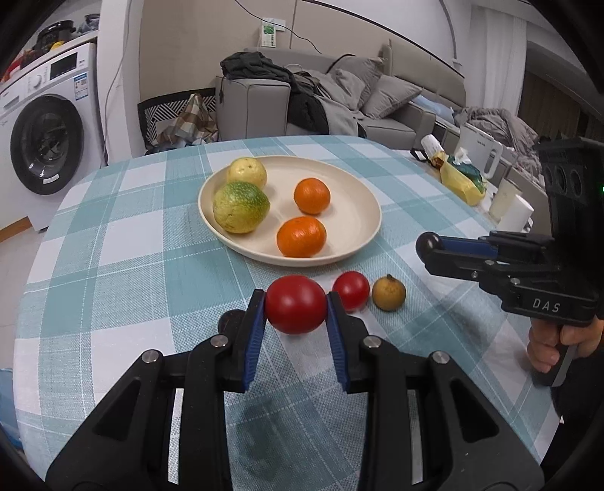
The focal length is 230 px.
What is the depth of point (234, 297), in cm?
17.2
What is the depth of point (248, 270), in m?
0.195
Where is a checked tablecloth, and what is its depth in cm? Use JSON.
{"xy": [113, 264], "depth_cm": 17.2}
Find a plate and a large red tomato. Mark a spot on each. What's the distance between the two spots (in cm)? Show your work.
Plate: pixel (362, 227), depth ≈ 24.3 cm
Large red tomato: pixel (296, 304), depth ≈ 10.3 cm
Difference in the image plane ≈ 8.4 cm
Depth difference = 24.3 - 10.3 = 14.0 cm
Total distance = √(difference in the image plane² + depth difference²) = √(8.4² + 14.0²) = 16.3 cm
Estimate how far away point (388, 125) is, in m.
1.236
